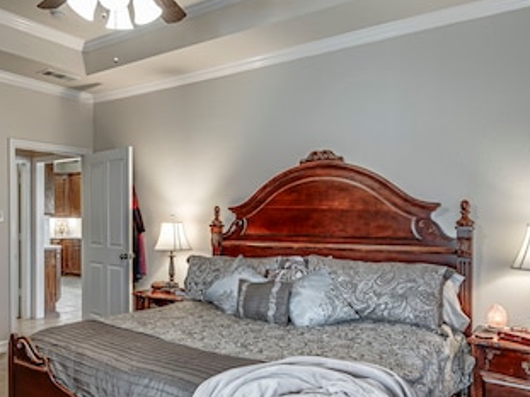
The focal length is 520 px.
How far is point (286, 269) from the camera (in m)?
3.679
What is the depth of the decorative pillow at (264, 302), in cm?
329.5
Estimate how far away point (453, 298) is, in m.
3.266
